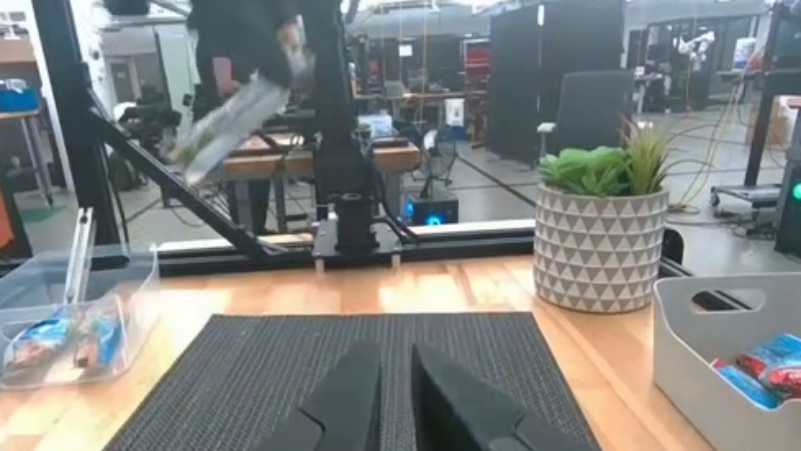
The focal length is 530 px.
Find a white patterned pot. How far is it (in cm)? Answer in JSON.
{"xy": [600, 233], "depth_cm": 53.0}
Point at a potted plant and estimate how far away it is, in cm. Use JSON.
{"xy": [603, 194], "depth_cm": 53.8}
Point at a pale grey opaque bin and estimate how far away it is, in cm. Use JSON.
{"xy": [800, 438], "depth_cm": 27.7}
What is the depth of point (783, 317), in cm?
42.4
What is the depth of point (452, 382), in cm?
8.5
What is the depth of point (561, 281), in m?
0.57
